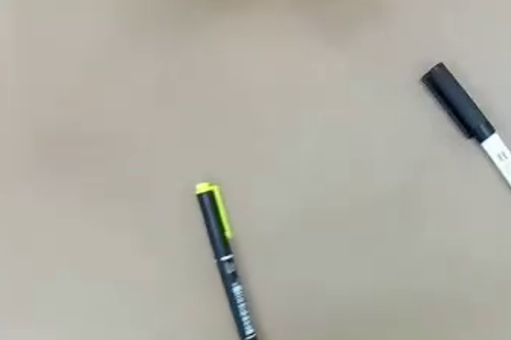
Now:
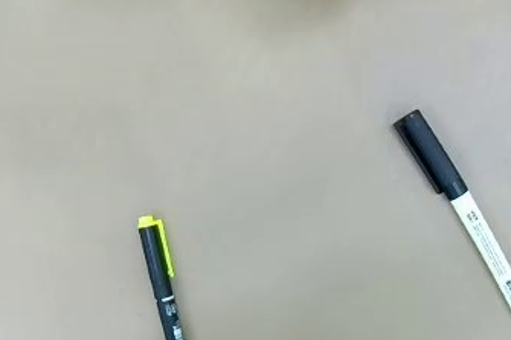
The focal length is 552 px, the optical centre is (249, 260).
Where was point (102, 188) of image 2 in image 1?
[161, 161]
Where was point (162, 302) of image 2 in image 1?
[221, 261]
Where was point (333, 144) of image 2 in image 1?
[367, 101]
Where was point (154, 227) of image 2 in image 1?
[211, 192]
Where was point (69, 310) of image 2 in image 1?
[135, 278]
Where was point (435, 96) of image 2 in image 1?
[456, 51]
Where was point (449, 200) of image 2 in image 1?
[479, 143]
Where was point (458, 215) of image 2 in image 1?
[489, 156]
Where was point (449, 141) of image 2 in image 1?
[473, 90]
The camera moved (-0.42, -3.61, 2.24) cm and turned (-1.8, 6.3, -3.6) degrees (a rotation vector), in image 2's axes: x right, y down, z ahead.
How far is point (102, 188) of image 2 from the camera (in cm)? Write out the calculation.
Match in image 1: (161, 161)
Lens distortion: small
Corrected for the turn = (161, 161) rotated by (1.8, -6.3, 3.6) degrees = (104, 133)
Parallax in y = 133 - 188 = -55 px
Pixels from centre = 133 - 260 = -127 px
Depth = (focal length · move down - pixels from centre · move ahead) / parallax = (552 · (-3.61) - (-127) · 2.24) / (-55) = (-1992.72 - (-284.48)) / (-55) = -1708.24 / (-55) = 31.1 cm
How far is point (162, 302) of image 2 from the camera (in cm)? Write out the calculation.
Match in image 1: (221, 261)
Lens distortion: small
Corrected for the turn = (221, 261) rotated by (1.8, -6.3, 3.6) degrees = (160, 240)
Parallax in y = 240 - 302 = -62 px
Pixels from centre = 240 - 260 = -20 px
Depth = (focal length · move down - pixels from centre · move ahead) / parallax = (552 · (-3.61) - (-20) · 2.24) / (-62) = (-1992.72 - (-44.8)) / (-62) = -1947.92 / (-62) = 31.4 cm
